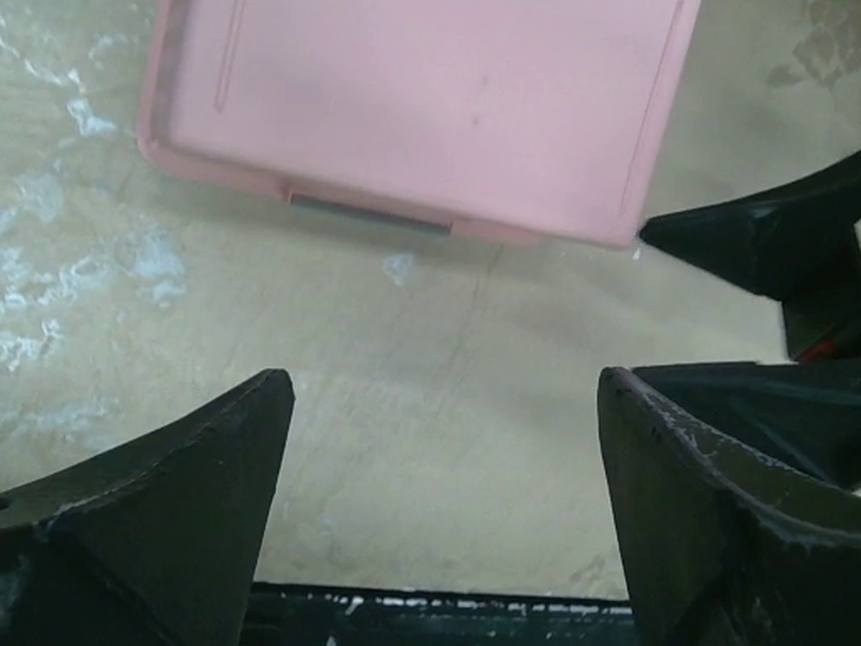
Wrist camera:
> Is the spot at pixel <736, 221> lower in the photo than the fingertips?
no
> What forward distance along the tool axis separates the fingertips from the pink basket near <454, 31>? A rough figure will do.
13 centimetres
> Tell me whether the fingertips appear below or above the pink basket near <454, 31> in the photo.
below
